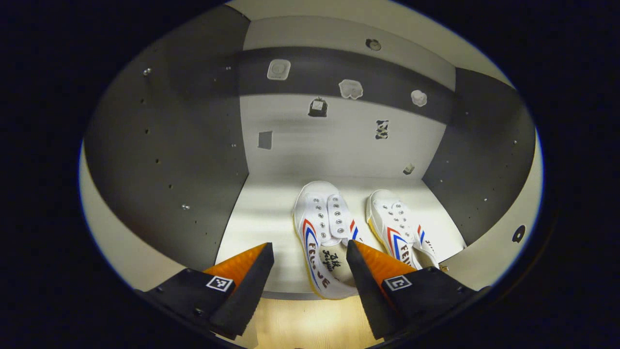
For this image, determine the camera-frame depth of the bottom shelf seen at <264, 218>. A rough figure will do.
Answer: 0.27 m
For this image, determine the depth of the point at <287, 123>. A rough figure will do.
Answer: 0.30 m
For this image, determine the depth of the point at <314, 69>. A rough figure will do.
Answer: 0.22 m
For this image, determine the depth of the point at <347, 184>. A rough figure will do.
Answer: 0.37 m
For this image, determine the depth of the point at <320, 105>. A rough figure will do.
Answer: 0.28 m
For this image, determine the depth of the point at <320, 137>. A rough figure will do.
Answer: 0.33 m
